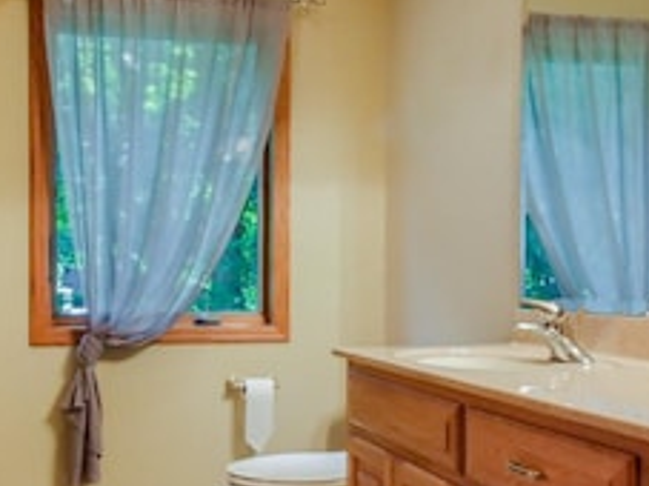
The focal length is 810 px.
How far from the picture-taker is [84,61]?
2717mm

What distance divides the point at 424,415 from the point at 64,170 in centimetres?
159

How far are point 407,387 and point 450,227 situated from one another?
1.01 meters

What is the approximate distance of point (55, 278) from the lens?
2777 mm

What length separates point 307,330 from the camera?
3036 millimetres

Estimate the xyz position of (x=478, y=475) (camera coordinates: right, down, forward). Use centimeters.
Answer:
(28, 43, 152)

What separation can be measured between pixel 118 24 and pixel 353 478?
1712mm

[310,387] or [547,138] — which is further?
[310,387]

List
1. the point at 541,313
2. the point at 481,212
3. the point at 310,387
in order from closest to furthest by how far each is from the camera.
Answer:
1. the point at 541,313
2. the point at 481,212
3. the point at 310,387

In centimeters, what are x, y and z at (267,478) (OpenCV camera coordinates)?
(-18, 71, 238)

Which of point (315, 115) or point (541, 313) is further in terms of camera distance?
point (315, 115)

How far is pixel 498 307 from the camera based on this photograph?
2.44 meters

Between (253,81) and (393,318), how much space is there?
1.01m

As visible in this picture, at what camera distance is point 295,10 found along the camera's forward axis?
3066 millimetres

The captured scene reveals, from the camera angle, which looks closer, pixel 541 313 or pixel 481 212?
pixel 541 313

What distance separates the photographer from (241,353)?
294 centimetres

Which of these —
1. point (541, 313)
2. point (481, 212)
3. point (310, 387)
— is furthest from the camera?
point (310, 387)

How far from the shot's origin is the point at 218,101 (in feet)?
9.39

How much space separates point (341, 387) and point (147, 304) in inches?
32.3

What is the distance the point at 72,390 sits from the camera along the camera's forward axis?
2.67 m

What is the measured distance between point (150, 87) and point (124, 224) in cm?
48

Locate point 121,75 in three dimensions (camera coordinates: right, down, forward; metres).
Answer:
(-0.71, -0.57, 2.75)

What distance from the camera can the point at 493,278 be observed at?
2478 millimetres
